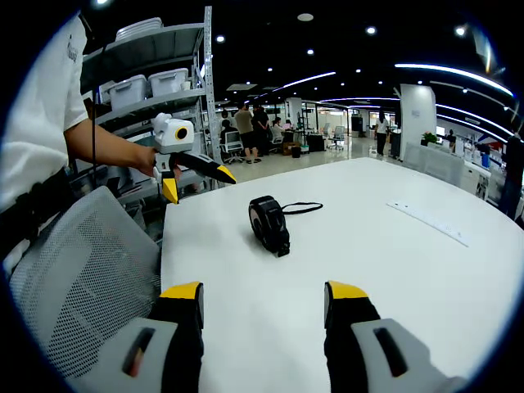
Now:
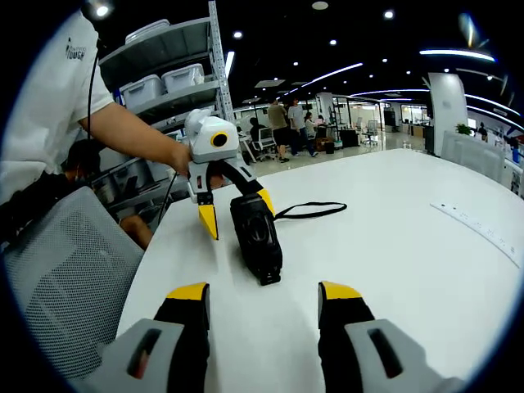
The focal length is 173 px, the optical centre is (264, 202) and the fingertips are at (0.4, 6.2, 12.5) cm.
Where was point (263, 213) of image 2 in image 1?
[278, 208]
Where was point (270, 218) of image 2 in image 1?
[281, 212]
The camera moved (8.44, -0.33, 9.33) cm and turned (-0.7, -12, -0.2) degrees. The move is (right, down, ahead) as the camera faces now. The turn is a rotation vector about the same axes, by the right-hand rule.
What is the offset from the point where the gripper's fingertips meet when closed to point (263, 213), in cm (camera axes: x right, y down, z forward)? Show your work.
Same point in image 1: (278, 208)
Lens distortion: small
With the camera's turn undone = (278, 208) rotated by (0.7, 12, 0.2) degrees = (316, 206)
Disparity in x = 316 - 263 = 53 px
Pixels from centre = 316 - 264 = 52 px
Depth = (focal length · move right - pixels from centre · move ahead) / disparity = (173 · 8.44 - 52 · 9.33) / 53 = (1460.12 - 485.16) / 53 = 974.96 / 53 = 18.4 cm
Right of the camera = (x - centre x) · depth / focal length = (263 - 264) · 18.4 / 173 = -0.1 cm
Down from the camera = (y - centre y) · depth / focal length = (213 - 202) · 18.4 / 173 = 1.2 cm
Offset = (right, down, depth) - fingertips = (-0.1, 1.2, 18.4) - (0.4, 6.2, 12.5) = (-0.5, -5.0, 5.9) cm
Would the fingertips close on that exact spot? no
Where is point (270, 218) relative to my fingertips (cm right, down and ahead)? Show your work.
Same point in image 1: (281, 212)
Lens distortion: small
With the camera's turn undone = (281, 212) rotated by (0.7, 12, 0.2) degrees = (319, 210)
Disparity in x = 319 - 270 = 49 px
Pixels from centre = 319 - 264 = 55 px
Depth = (focal length · move right - pixels from centre · move ahead) / disparity = (173 · 8.44 - 55 · 9.33) / 49 = (1460.12 - 513.15) / 49 = 946.97 / 49 = 19.3 cm
Right of the camera = (x - centre x) · depth / focal length = (270 - 264) · 19.3 / 173 = 0.7 cm
Down from the camera = (y - centre y) · depth / focal length = (218 - 202) · 19.3 / 173 = 1.8 cm
Offset = (right, down, depth) - fingertips = (0.7, 1.8, 19.3) - (0.4, 6.2, 12.5) = (0.3, -4.4, 6.8) cm
Would the fingertips close on that exact spot? no
